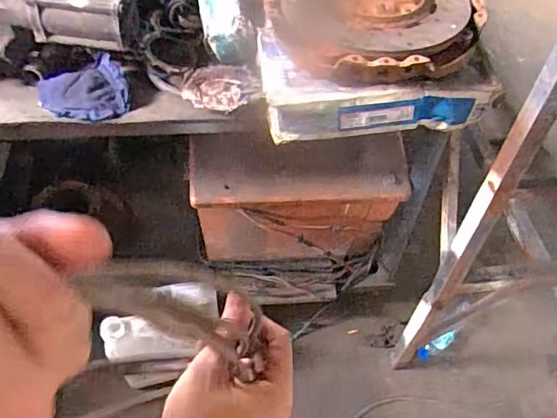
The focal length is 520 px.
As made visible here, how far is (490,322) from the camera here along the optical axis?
1592 mm

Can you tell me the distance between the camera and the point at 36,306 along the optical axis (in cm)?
16.7

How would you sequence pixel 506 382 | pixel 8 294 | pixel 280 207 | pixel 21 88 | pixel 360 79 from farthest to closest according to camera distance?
pixel 506 382
pixel 280 207
pixel 21 88
pixel 360 79
pixel 8 294

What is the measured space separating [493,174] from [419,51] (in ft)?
0.848

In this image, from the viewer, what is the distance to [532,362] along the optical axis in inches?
58.83

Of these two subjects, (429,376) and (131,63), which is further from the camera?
(429,376)

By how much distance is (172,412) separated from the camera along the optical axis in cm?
36.1

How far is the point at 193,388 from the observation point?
0.367 metres

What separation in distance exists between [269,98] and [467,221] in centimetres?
44.9

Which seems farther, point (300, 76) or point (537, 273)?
point (537, 273)

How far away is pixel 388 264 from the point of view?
143.4 cm

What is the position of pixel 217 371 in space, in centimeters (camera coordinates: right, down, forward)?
(-4.4, 11.8, 37.7)

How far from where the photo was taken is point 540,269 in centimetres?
116.6

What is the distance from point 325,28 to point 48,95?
1.575ft

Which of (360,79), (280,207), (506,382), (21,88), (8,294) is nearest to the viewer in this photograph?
(8,294)

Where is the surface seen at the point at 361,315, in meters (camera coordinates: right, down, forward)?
(0.247, 0.316, 1.518)

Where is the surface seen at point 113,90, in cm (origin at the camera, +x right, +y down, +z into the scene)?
(-28.3, -20.3, 91.4)

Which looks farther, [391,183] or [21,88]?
[391,183]

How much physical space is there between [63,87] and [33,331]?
853mm

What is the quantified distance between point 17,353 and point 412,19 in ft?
2.696

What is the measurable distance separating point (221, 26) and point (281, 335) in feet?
2.278

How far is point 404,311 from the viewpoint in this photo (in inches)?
58.73

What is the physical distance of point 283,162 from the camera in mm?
1118
